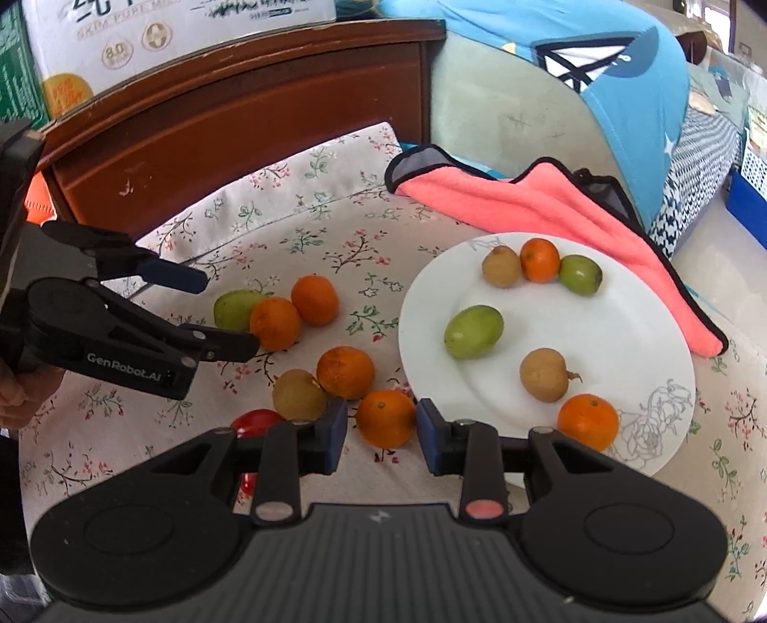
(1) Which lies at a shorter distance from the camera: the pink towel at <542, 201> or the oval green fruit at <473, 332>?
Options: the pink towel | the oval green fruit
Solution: the oval green fruit
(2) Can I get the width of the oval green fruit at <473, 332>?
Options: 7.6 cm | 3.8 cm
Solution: 3.8 cm
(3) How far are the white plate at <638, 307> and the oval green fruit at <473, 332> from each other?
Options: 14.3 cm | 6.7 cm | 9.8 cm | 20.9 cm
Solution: 14.3 cm
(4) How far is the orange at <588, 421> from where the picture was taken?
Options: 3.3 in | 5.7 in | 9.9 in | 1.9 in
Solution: 5.7 in
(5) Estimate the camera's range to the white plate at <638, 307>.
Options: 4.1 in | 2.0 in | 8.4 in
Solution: 8.4 in
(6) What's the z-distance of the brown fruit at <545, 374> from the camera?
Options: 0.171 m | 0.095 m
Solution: 0.171 m
